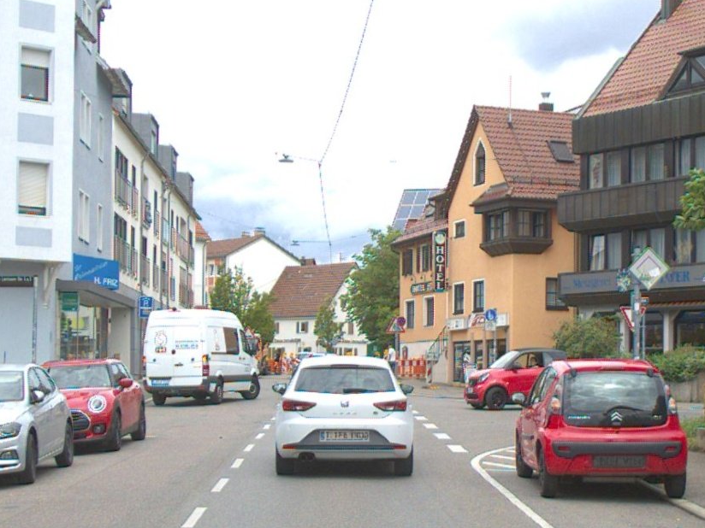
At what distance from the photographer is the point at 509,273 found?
57.9m

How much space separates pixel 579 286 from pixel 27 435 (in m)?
36.1

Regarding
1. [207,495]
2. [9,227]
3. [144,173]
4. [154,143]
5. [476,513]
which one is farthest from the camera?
[154,143]

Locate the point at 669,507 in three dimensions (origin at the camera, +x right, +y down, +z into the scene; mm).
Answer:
(3340, 2441, 14401)

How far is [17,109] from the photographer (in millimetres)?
39028

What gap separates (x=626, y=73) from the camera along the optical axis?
52.6m

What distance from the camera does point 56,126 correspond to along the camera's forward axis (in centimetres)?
3972

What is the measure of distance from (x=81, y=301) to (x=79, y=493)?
26.8m

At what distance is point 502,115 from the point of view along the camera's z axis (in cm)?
6116

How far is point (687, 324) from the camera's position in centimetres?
5425

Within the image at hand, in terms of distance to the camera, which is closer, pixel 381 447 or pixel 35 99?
pixel 381 447

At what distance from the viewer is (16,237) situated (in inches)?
1526

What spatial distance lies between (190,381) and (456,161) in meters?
26.7

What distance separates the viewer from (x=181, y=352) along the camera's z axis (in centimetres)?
3885

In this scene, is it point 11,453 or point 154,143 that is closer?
point 11,453

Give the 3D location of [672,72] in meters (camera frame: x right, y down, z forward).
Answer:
(11.61, -6.61, 50.35)

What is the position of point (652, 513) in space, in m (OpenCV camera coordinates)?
(3.04, 2.40, 13.86)

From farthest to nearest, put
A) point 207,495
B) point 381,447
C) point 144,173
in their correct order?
point 144,173, point 381,447, point 207,495

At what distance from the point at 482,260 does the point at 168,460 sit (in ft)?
136

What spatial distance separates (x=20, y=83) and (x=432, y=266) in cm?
3734

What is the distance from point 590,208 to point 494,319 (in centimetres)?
541

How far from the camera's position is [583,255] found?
169 ft

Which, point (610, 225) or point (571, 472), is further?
point (610, 225)
